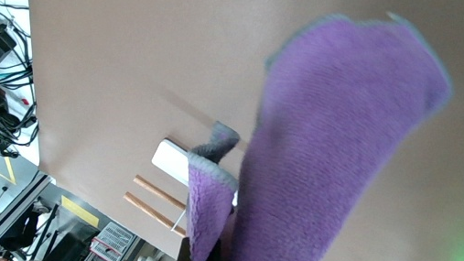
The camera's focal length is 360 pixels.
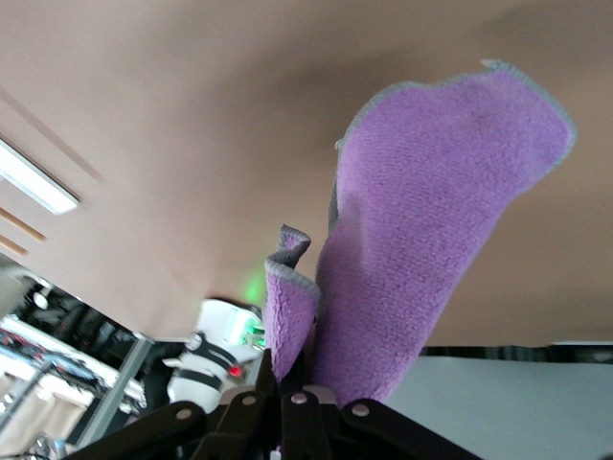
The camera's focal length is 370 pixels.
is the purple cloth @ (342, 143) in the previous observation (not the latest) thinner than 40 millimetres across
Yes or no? no
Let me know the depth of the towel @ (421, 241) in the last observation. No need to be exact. Estimated at 159 millimetres.
